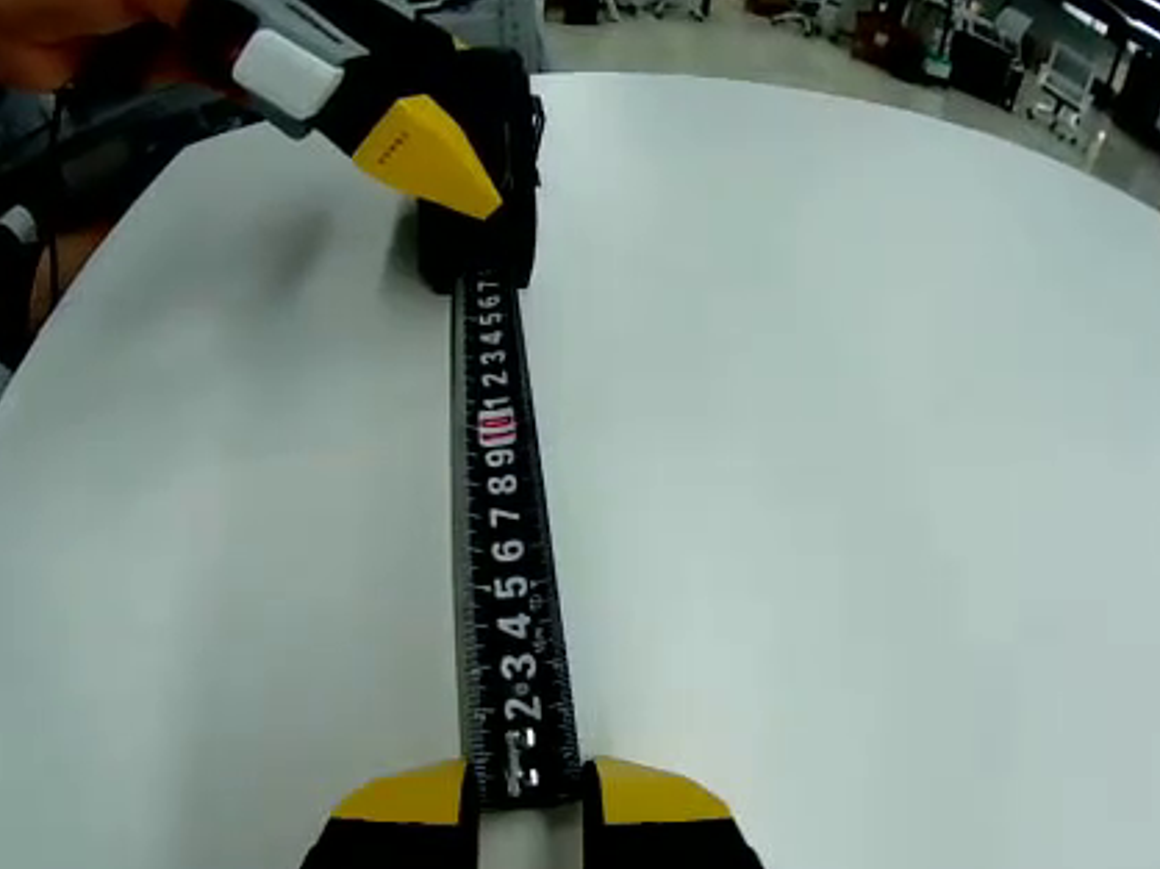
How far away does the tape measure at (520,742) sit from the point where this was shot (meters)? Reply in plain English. The tape measure at (520,742) lies at roughly 0.114 m from the camera.
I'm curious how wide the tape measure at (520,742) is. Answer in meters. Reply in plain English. For the tape measure at (520,742), the width is 0.023 m.
